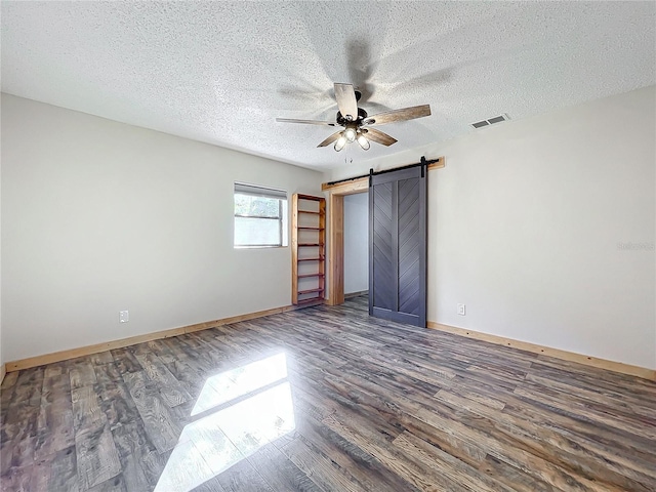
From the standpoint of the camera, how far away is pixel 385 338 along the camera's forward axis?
3.45 metres

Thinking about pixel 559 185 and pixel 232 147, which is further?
pixel 232 147

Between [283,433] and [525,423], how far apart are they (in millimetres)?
1606

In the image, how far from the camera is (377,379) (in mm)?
2398

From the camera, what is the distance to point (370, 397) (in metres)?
2.12

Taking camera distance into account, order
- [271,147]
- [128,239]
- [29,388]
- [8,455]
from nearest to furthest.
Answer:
[8,455] < [29,388] < [128,239] < [271,147]

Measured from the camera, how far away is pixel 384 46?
191 centimetres

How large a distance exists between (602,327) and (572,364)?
0.46m

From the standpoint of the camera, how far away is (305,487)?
133cm

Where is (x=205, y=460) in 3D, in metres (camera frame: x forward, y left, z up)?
(1.50, 0.68, -1.19)

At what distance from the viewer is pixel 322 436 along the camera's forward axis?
1.69m

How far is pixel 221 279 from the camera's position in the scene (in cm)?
406

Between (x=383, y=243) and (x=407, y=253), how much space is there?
1.45 feet

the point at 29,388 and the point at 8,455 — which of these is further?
the point at 29,388

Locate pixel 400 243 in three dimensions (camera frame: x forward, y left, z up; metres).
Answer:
(4.14, -1.11, 0.04)

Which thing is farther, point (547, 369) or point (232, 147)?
point (232, 147)

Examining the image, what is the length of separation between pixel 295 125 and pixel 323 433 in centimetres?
304

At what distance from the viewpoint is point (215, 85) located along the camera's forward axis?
2391mm

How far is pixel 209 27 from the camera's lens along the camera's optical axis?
1.75 meters

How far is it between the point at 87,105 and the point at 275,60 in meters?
2.18

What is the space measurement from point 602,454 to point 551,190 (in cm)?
240

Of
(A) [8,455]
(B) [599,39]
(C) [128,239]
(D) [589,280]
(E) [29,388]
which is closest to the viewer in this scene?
(A) [8,455]

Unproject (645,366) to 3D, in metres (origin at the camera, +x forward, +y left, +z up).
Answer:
(2.42, -2.85, -1.08)
